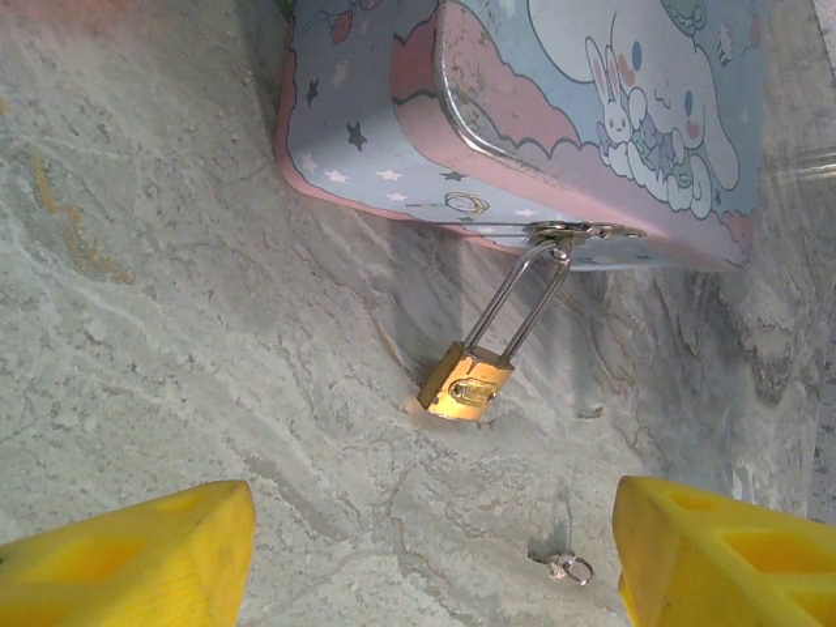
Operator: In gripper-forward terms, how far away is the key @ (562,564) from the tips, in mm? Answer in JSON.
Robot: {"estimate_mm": 106}
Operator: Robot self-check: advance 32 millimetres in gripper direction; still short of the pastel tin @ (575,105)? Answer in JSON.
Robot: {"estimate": true}
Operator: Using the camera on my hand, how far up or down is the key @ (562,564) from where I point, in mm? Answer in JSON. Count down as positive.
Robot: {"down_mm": 148}
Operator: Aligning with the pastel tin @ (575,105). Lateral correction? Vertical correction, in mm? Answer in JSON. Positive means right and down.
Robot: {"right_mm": 34, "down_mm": -64}
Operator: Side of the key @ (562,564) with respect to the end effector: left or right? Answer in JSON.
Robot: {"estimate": "right"}
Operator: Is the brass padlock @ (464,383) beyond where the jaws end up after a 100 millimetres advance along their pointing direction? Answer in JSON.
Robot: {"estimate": false}
